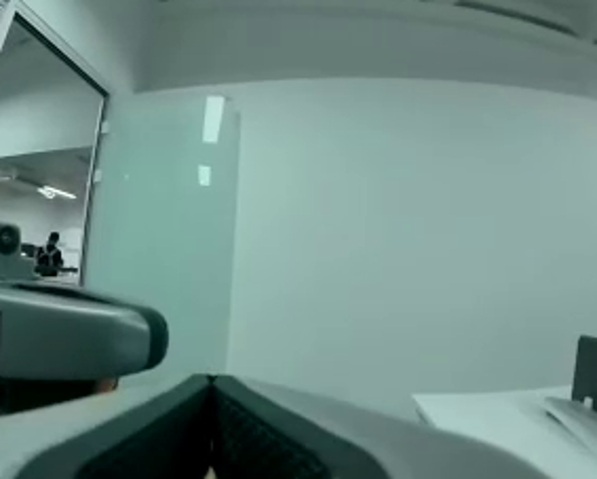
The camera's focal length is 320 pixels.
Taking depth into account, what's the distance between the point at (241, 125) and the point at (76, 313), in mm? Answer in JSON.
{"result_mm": 2129}
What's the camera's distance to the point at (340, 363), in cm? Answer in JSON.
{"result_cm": 187}
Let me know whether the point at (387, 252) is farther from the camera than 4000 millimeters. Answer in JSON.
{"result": false}
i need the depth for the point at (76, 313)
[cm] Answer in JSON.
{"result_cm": 11}
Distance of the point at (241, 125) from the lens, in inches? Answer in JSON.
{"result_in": 81}
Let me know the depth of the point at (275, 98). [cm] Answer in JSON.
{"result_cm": 209}
